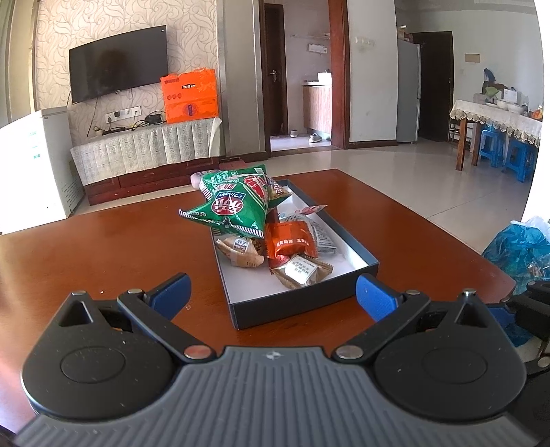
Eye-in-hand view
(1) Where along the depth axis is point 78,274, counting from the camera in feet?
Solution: ~1.0 feet.
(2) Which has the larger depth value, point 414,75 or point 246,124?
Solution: Point 414,75.
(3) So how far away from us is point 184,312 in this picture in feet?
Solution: ~0.9 feet.
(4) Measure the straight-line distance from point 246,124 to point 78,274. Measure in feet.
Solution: ~7.1 feet.
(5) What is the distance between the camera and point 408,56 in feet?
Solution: ~8.1 feet.
